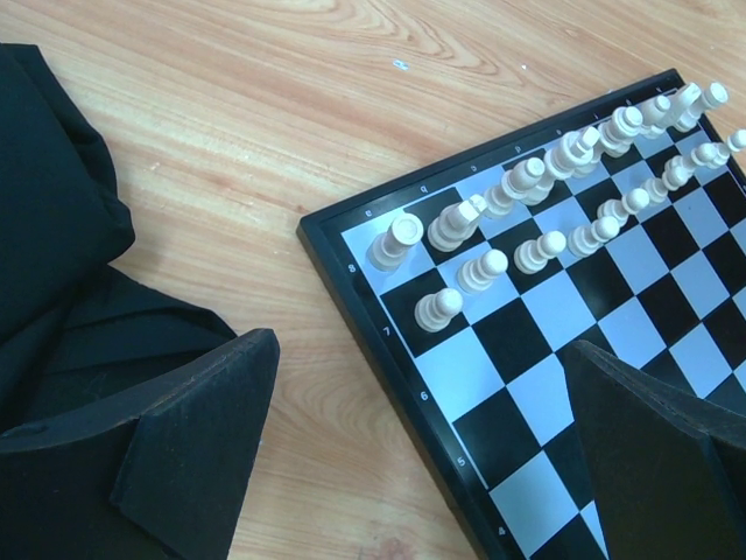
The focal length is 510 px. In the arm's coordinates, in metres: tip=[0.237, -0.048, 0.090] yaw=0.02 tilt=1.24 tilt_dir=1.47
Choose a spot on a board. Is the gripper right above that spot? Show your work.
Board: at (695, 298)
Going straight down, the gripper lands at: (360, 386)
Error right in the picture ≈ 0.182 m
Error up in the picture ≈ 0.057 m
Picture right, in the arm's axes = (cos(yaw), sin(yaw)) = (cos(0.02), sin(0.02)) = (1.000, 0.020)
Picture up, in the arm's axes = (-sin(yaw), cos(yaw)) = (-0.020, 1.000)
Move = error right · picture right + error up · picture up = 0.182 · (1.000, 0.020) + 0.057 · (-0.020, 1.000) = (0.181, 0.061) m
Goal = tip + move = (0.237, -0.048) + (0.181, 0.061) = (0.418, 0.013) m
Length of the move = √(0.181² + 0.061²) = 0.191 m
Lined up (within 0.02 m)? 0.191 ≥ 0.02, so no
